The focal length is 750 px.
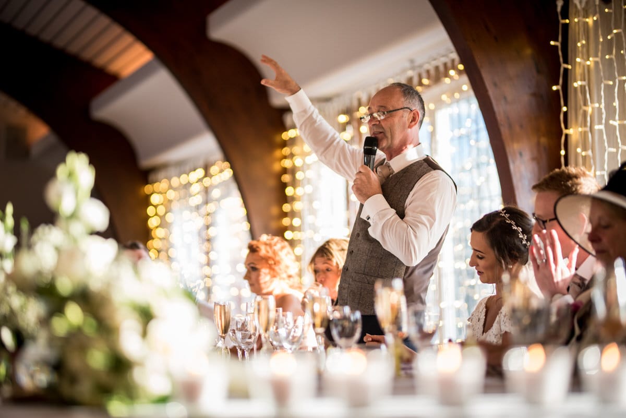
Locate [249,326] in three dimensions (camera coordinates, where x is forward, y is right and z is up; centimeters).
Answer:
(245, -21, -38)

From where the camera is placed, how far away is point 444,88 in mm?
5434

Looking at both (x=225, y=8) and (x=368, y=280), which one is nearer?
(x=368, y=280)

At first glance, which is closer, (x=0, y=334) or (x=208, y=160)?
(x=0, y=334)

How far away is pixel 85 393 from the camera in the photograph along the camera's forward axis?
4.35 feet

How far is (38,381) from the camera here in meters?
1.58

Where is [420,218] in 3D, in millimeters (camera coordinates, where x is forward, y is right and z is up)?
(2877, 410, -36)

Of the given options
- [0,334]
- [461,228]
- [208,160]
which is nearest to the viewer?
[0,334]

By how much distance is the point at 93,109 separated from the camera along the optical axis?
371 inches

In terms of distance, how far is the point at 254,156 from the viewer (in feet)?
23.5

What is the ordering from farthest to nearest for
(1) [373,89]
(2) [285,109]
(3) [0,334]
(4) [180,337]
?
1. (2) [285,109]
2. (1) [373,89]
3. (3) [0,334]
4. (4) [180,337]

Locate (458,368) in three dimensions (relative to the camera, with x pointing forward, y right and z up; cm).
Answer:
(133, 26, -28)

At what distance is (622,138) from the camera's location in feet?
12.6

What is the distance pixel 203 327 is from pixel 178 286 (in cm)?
11

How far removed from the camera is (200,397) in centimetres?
129

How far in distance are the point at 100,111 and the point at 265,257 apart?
5.78 m

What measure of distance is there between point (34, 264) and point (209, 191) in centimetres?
743

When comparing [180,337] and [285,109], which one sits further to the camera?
[285,109]

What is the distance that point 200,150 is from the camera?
9039 mm

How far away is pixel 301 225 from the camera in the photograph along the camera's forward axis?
23.2ft

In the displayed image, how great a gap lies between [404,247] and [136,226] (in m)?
7.52

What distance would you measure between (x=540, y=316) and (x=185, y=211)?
8.06 m

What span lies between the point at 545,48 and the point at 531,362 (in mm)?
3234
